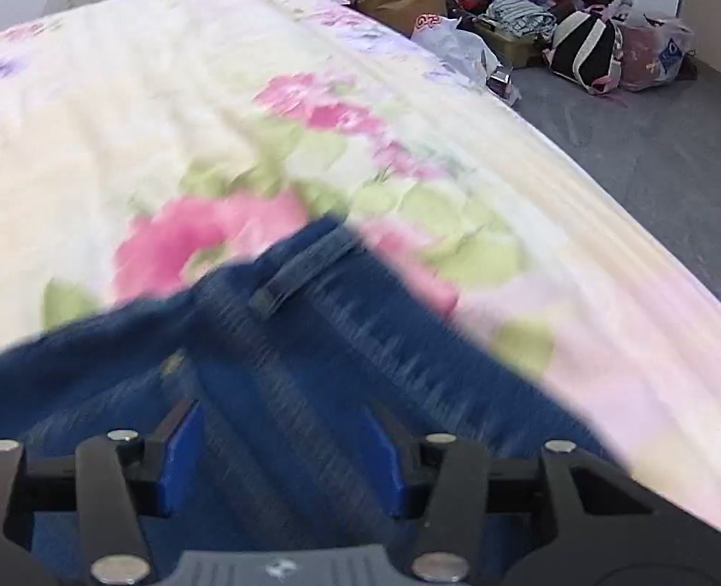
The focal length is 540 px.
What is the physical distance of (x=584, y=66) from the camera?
1.808 meters

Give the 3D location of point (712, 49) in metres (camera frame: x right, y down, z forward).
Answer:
(1.789, -1.159, 2.085)

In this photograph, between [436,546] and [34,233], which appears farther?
[34,233]

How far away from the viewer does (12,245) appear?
31.6cm

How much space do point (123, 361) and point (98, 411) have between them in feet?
0.092

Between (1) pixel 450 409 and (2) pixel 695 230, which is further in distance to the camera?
(2) pixel 695 230

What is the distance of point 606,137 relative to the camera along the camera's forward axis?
5.416 feet

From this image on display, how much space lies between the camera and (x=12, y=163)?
1.258ft

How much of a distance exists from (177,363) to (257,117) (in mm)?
238

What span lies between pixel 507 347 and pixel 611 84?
77.79 inches

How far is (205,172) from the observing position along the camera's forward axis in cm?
36.9

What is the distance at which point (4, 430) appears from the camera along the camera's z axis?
8.29 inches

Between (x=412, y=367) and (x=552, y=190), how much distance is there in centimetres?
26.9

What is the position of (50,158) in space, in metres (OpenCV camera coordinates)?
(-0.251, -0.111, 0.386)

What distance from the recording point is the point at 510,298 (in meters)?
0.275

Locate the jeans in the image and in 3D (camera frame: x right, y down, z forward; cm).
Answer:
(289, 317), at (-3.1, 1.1, 24.0)

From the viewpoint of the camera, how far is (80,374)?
0.228 metres

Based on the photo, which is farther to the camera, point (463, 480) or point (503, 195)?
point (503, 195)
